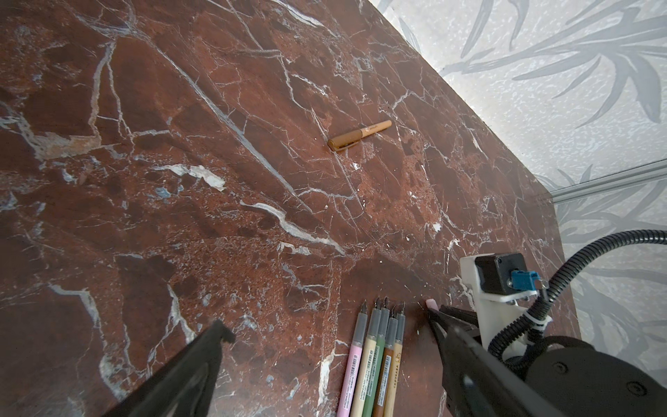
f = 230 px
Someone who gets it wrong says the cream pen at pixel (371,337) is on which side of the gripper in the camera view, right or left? left
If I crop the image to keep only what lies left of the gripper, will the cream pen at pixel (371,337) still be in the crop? no
